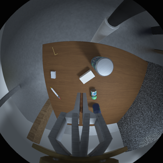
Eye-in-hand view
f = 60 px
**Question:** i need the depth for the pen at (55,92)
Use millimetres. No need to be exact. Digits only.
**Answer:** 367

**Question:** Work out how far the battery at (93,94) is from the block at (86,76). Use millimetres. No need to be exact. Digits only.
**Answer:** 112

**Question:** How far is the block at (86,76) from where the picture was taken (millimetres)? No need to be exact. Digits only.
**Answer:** 295

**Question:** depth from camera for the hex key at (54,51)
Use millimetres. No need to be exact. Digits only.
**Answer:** 267

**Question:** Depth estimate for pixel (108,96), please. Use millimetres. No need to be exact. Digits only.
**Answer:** 381

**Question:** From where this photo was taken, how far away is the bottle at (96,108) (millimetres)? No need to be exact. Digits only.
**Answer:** 359

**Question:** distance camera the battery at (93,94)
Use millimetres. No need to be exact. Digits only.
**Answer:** 332

